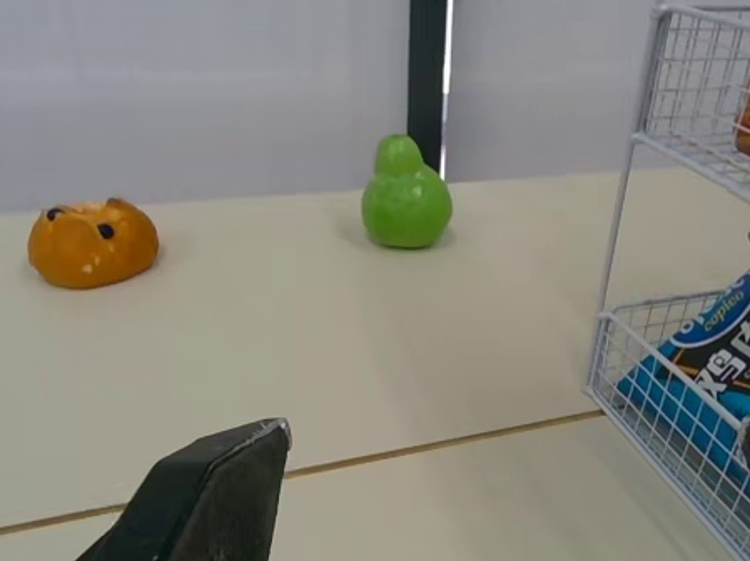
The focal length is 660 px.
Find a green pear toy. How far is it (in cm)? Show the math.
Position in the image: (405, 196)
Opposite edges: (407, 136), (407, 247)
Size in pixels = 247 - 136 = 111 px
Real size ~ 8.8 cm
Depth = focal length * real size / size in pixels = 660 * 8.8 / 111 = 52.3 cm
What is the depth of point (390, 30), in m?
0.702
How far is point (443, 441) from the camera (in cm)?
35.1
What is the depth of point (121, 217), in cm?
47.2
